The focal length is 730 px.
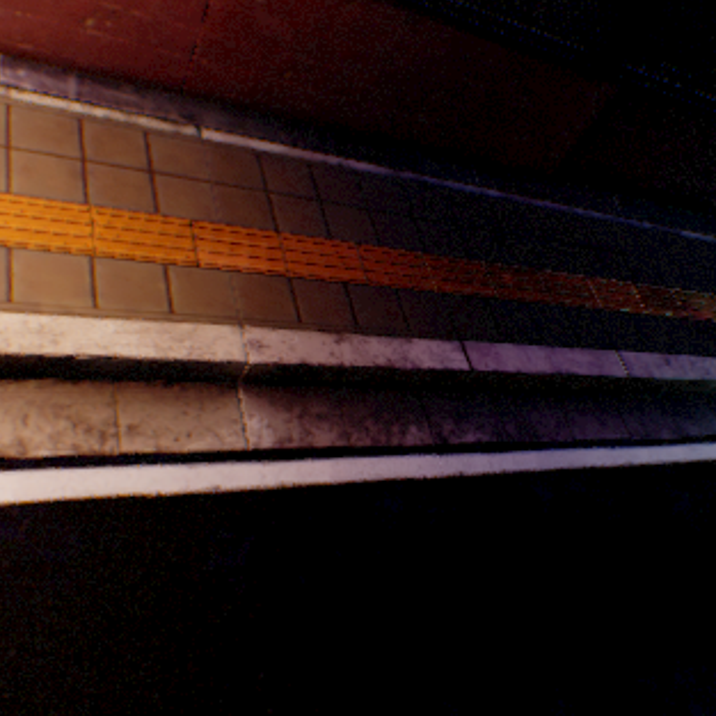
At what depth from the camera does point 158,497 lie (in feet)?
11.0

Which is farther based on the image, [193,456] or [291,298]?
[291,298]

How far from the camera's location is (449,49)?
4.78 meters

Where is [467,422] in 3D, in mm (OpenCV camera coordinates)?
(681, 387, 4372)

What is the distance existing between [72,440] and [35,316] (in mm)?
571

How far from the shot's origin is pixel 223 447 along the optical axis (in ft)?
11.9

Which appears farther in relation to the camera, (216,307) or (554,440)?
(554,440)

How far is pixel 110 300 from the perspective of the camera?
3.61 m

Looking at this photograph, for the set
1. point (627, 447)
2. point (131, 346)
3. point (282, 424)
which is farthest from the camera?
point (627, 447)

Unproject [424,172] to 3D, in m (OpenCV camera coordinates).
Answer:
(0.51, -1.37, 5.39)

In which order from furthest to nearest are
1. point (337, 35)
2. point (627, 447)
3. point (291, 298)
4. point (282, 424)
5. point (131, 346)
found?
point (627, 447) > point (337, 35) > point (291, 298) > point (282, 424) > point (131, 346)

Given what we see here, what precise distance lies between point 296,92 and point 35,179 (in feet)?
5.74

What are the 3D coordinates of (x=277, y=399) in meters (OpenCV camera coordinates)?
(-0.40, 0.22, 3.91)

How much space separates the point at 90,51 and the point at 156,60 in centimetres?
35

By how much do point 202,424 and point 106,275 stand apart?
2.80 ft

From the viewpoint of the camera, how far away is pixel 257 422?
3.78m

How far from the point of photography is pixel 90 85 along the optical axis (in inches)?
173

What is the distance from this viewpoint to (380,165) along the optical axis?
205 inches

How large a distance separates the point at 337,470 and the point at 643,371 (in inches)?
101

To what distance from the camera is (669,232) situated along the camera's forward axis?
6.60m

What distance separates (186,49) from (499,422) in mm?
2892

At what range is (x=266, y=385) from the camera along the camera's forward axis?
3.92m

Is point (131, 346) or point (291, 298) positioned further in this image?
point (291, 298)
